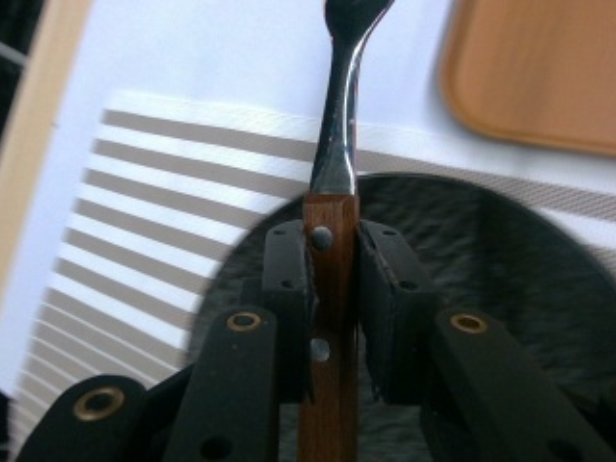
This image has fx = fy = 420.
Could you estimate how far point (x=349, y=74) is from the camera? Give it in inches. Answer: About 4.2 in
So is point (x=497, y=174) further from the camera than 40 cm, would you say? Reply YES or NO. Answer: NO
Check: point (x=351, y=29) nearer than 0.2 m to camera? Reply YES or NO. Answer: YES
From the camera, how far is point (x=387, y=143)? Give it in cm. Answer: About 21.7 cm
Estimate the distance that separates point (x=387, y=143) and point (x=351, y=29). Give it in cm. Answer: About 11.4 cm
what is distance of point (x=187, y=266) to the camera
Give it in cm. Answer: About 25.5 cm
